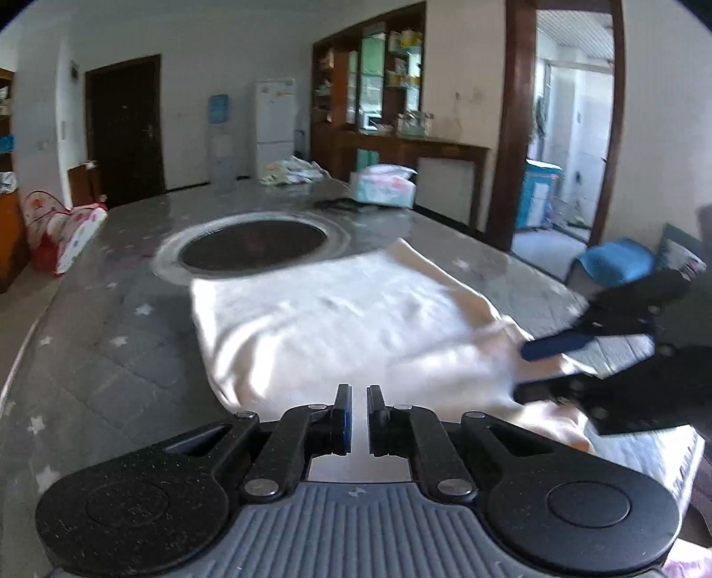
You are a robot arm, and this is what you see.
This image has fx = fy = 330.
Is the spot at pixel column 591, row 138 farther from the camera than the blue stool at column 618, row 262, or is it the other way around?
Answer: The spot at pixel column 591, row 138.
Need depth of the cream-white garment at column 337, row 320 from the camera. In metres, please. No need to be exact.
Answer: Roughly 0.30 metres.
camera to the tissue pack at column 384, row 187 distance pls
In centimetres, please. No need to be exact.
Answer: Roughly 63 centimetres.
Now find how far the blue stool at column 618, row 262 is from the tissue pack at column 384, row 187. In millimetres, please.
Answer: Roughly 864 millimetres.
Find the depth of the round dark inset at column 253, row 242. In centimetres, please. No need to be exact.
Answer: Roughly 49 centimetres.
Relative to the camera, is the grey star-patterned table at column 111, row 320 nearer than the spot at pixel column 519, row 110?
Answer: Yes.
